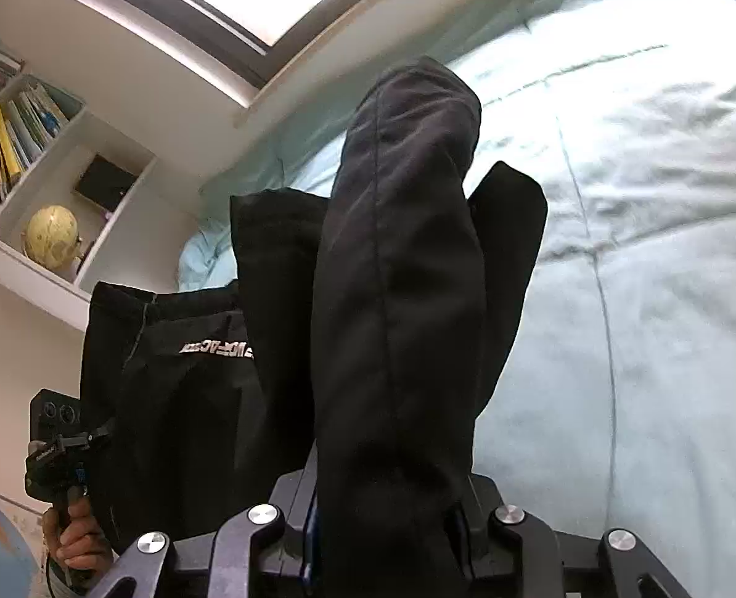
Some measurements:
Work out how far the surface at (585, 345) is from the camera's viewpoint.
A) 10 centimetres
B) 16 centimetres
C) 26 centimetres
D) 6 centimetres
Answer: C) 26 centimetres
Which is more close to camera, the surface at (141, 498) or the surface at (247, 179)?
A) the surface at (247, 179)
B) the surface at (141, 498)
Answer: B) the surface at (141, 498)
Which sits in front relative to the camera, the surface at (628, 360) or the surface at (345, 282)?
A) the surface at (345, 282)
B) the surface at (628, 360)
Answer: A) the surface at (345, 282)
For my depth test, please say which of the surface at (641, 442) and the surface at (391, 597) is the farther object.
A) the surface at (391, 597)
B) the surface at (641, 442)
Answer: B) the surface at (641, 442)
